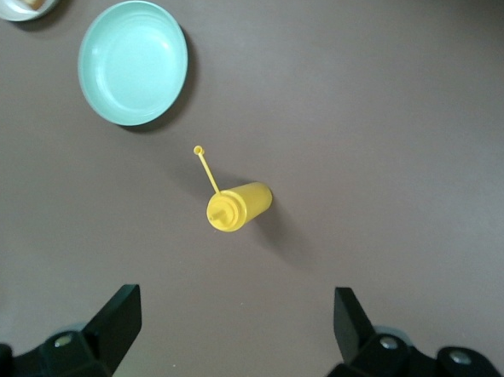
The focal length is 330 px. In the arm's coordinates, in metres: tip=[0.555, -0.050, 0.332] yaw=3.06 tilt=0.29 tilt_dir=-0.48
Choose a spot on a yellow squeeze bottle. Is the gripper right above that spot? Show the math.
Yellow squeeze bottle: at (232, 207)
Going straight down, the gripper lands at: (312, 212)
Offset right in the picture ≈ -0.072 m
Offset up in the picture ≈ 0.022 m
Picture right, in the arm's axes = (cos(yaw), sin(yaw)) = (cos(3.06), sin(3.06)) = (-0.997, 0.082)
Picture up, in the arm's axes = (-sin(yaw), cos(yaw)) = (-0.082, -0.997)
Move = offset right × picture right + offset up × picture up = -0.072 × (-0.997, 0.082) + 0.022 × (-0.082, -0.997) = (0.070, -0.028) m
Target = tip + move = (0.555, -0.050) + (0.070, -0.028) = (0.625, -0.078) m
Distance to move = √(0.070² + (-0.028)²) = 0.075 m
Lined up (within 0.02 m)? 0.075 ≥ 0.02, so no
